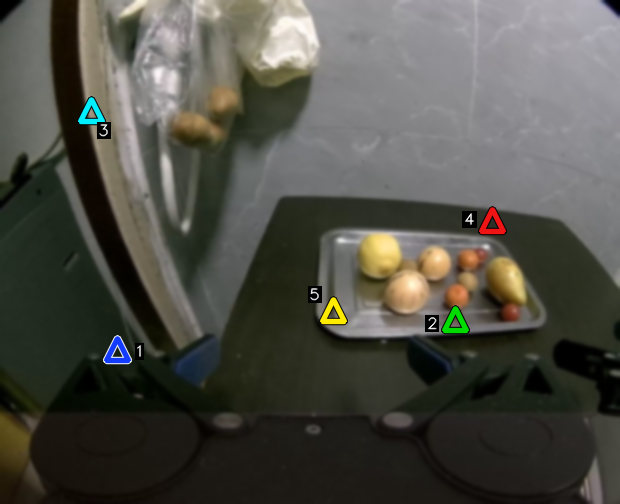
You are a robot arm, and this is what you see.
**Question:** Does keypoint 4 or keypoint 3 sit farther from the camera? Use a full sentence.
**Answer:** Of keypoint 4 and keypoint 3, the camera is farther from keypoint 4.

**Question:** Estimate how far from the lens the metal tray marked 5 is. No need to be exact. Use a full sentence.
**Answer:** Seen from the camera, the metal tray marked 5 lies at a depth of 31 cm.

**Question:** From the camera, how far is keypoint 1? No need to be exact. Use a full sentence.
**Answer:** Looking through the camera, keypoint 1 is about 86 cm away.

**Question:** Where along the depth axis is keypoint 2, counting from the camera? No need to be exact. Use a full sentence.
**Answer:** Judging by eye, keypoint 2 is 29 cm from the camera.

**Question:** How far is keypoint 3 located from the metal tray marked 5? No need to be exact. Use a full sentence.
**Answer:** The segment joining keypoint 3 and the metal tray marked 5 has a length of 52 cm.

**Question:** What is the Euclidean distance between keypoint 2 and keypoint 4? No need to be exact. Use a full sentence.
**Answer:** Measured in 3D, the distance from keypoint 2 to keypoint 4 is 32 cm.

